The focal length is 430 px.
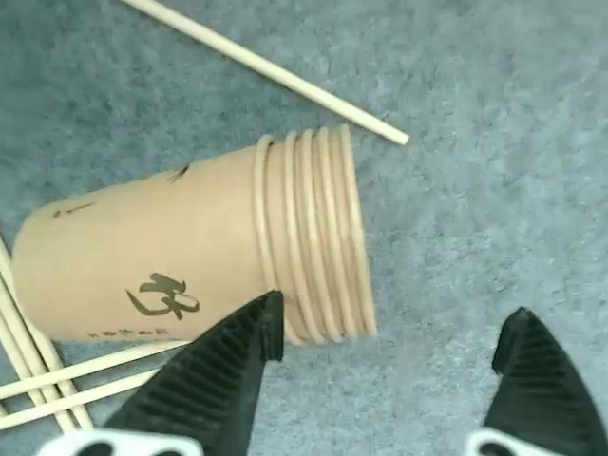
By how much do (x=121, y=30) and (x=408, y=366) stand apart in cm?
19.5

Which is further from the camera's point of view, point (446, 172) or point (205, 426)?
point (446, 172)

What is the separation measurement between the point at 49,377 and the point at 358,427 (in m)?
0.15

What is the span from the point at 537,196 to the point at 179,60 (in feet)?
0.54

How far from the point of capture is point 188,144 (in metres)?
0.18

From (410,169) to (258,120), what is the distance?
0.07 metres

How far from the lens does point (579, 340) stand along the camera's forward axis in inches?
8.37

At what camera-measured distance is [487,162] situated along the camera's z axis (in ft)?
0.61

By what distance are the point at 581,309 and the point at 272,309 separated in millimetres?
167

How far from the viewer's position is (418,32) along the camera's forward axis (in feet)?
0.57

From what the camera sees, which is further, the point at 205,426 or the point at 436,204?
the point at 436,204

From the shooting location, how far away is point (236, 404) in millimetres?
88

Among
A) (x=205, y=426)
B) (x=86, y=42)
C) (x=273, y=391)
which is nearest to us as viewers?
(x=205, y=426)

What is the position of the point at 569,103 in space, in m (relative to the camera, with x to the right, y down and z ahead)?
(0.107, -0.053, 0.182)

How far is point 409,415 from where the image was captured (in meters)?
0.22

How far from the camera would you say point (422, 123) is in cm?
18.1

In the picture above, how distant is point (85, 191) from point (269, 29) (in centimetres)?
10.2

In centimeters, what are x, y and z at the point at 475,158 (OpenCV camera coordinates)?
(6.9, -3.0, 18.6)

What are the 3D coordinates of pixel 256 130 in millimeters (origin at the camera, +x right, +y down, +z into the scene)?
(-25, -41, 180)

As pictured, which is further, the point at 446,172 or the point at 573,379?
the point at 446,172

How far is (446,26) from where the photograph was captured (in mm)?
172

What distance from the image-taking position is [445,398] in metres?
0.22

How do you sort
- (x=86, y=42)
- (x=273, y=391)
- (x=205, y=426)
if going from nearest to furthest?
(x=205, y=426) < (x=86, y=42) < (x=273, y=391)
